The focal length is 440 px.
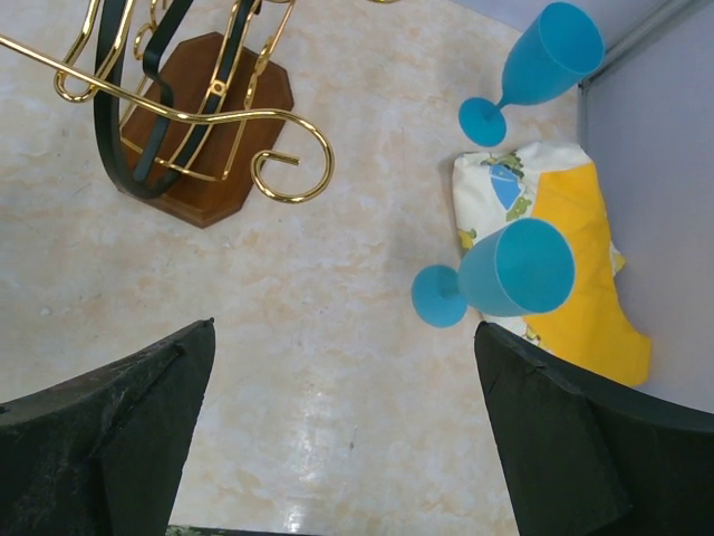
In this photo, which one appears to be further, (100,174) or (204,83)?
(204,83)

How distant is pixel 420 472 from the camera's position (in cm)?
46.3

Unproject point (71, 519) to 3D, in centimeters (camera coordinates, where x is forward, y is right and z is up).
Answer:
(7.3, -4.8, -4.2)

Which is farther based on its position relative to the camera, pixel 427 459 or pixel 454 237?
pixel 454 237

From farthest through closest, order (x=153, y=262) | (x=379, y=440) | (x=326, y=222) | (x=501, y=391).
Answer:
(x=326, y=222)
(x=379, y=440)
(x=153, y=262)
(x=501, y=391)

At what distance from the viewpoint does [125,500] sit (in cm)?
9.0

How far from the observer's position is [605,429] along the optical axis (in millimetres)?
76

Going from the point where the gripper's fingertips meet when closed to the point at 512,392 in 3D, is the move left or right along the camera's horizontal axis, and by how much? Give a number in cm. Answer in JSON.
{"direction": "right", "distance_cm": 4.6}

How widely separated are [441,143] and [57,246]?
1.459 feet

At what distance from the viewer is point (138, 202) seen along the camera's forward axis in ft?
1.424

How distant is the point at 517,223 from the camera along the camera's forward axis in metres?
0.373

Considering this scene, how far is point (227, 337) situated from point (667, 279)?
1.710ft

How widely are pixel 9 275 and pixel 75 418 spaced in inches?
16.11

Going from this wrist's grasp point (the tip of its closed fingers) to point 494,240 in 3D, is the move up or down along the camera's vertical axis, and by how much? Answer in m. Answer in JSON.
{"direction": "up", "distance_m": 0.046}

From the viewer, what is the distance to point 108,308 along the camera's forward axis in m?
0.406

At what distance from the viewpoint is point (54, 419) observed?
0.070 meters

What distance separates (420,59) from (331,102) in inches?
5.99

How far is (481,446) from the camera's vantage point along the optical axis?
1.613 ft

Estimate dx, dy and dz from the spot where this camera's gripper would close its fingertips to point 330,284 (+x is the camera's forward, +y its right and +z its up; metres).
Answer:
(0.329, -0.025, 0.007)

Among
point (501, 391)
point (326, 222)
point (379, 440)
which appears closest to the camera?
point (501, 391)

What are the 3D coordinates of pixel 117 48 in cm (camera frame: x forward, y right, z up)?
(21.1, -11.7, 10.9)

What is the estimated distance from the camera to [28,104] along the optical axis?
0.422 meters

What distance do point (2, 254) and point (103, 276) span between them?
0.084m

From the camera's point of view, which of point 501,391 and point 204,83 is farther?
point 204,83

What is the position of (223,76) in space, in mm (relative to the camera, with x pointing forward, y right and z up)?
(443, -136, 199)

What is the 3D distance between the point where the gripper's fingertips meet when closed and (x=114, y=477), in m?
0.080

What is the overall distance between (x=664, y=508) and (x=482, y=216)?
0.480 m
